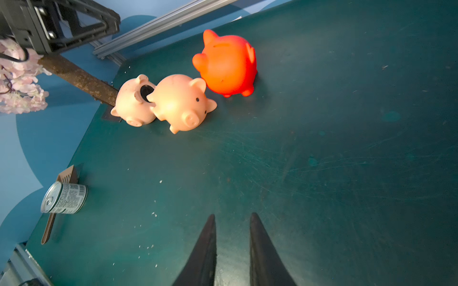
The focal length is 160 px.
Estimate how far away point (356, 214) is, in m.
0.200
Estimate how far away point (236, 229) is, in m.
0.252
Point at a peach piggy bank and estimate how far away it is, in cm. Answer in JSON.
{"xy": [183, 105], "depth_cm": 30.9}
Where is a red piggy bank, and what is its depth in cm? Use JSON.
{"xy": [225, 63], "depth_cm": 29.6}
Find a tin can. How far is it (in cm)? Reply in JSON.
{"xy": [64, 200], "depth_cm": 42.4}
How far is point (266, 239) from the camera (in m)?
0.076
